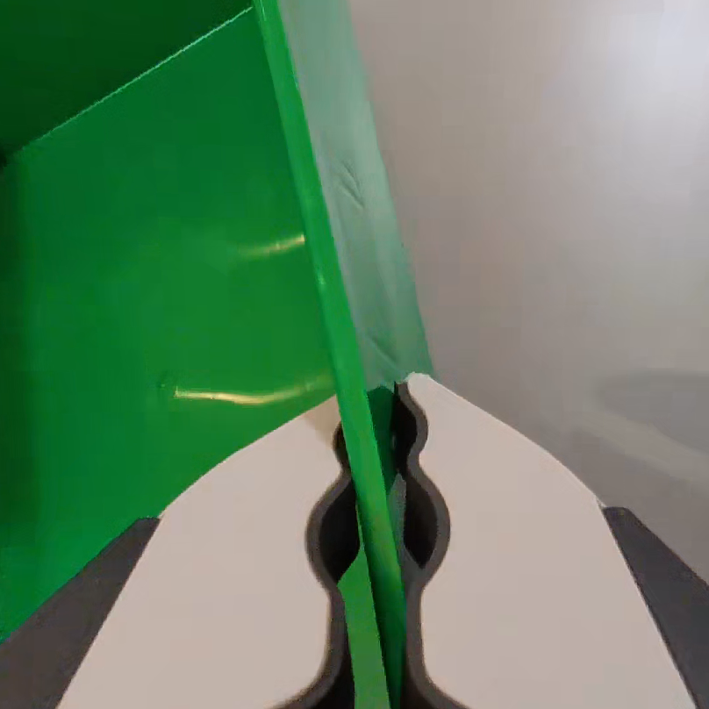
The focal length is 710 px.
Point column 418, row 605 and point column 238, row 31: which is further from the camera? point column 238, row 31
please estimate depth for point column 597, row 326
(in inches) Number only. 12.2
Distance of point column 394, row 139 from the lens? (in inches) Number only. 15.0
Find the real distance, not the image one, between point column 676, row 151 and point column 597, row 326. (in inches) Number only. 3.8
Depth of point column 85, row 131 from the viewer? (in inches) Number only. 11.8
Estimate the distance between the camera and point column 676, row 151. (in inches) Number only. 13.4
